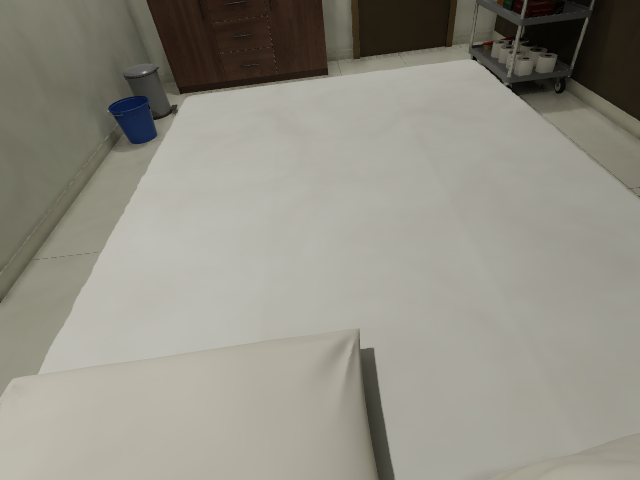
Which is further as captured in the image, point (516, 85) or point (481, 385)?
point (516, 85)

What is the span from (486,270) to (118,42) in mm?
3447

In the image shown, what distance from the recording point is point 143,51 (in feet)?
11.510

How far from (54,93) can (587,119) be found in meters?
3.266

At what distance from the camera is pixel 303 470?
1.522 feet

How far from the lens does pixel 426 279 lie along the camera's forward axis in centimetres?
82.9

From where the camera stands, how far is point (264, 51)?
3.246 m

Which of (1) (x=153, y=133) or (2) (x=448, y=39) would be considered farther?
(2) (x=448, y=39)

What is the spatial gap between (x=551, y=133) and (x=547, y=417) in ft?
3.204

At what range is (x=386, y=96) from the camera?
1.590m

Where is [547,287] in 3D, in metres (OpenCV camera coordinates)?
(0.474, 0.099, 0.780)

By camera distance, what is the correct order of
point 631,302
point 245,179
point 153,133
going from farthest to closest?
point 153,133
point 245,179
point 631,302

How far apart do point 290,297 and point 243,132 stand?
0.881 metres

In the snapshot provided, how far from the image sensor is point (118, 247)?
3.367 ft

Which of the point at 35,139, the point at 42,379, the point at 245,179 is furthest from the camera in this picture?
the point at 35,139

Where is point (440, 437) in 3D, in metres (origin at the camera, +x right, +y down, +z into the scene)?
(0.190, 0.312, 0.592)

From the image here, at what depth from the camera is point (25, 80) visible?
2.018 meters

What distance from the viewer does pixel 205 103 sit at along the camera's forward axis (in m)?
1.747

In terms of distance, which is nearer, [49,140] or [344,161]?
[344,161]

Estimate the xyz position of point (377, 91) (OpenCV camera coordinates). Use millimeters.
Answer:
(252, -650, 1639)

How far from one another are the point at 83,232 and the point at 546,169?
2.164m

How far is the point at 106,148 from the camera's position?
8.830 ft

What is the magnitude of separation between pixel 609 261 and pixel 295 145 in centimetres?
97.6
